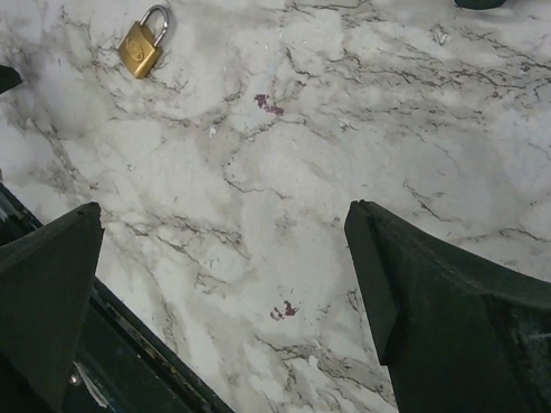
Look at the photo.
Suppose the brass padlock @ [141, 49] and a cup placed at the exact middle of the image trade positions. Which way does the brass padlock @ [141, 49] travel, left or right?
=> right
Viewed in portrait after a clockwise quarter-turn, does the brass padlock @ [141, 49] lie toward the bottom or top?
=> top
